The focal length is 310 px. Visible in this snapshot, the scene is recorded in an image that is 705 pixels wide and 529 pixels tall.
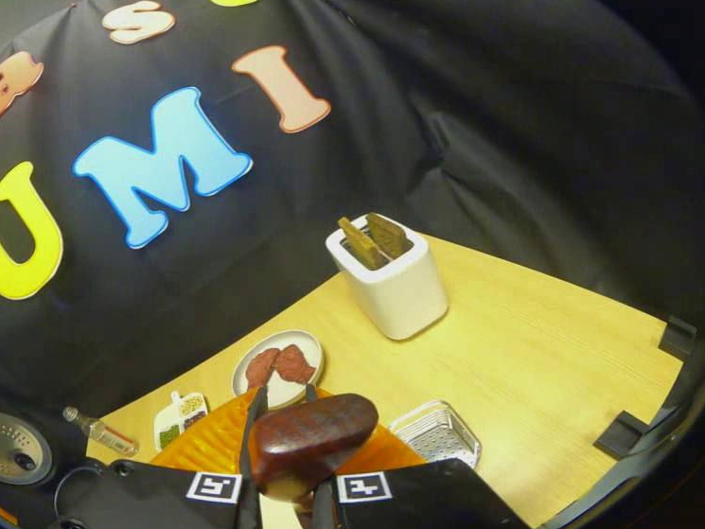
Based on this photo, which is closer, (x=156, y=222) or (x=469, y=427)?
(x=469, y=427)

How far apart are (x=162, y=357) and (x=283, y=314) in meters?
0.362

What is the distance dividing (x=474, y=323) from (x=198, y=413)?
1.844 feet

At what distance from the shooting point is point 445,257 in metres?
0.642

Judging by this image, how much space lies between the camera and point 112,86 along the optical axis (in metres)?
0.440

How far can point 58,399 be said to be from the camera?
1.622ft

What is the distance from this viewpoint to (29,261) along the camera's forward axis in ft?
1.333

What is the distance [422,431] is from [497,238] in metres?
0.747

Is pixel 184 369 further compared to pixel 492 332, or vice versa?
pixel 184 369

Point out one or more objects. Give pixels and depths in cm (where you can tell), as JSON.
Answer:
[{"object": "basket", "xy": [437, 434], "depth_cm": 31.7}, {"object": "small bottle", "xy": [100, 434], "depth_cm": 37.9}, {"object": "wooden table", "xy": [551, 362]}, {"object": "white chopstick holder", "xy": [395, 287], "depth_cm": 43.7}]

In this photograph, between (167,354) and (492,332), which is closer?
(492,332)

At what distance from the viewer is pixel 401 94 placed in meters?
0.801

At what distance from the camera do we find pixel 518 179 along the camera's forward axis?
75.7cm

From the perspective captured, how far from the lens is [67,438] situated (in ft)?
1.657

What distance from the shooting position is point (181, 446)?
7.1 cm

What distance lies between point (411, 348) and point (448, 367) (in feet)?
0.263

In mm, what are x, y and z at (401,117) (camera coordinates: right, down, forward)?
(174, -500, 821)

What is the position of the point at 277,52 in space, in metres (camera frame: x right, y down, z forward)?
(-0.165, -0.678, 0.634)
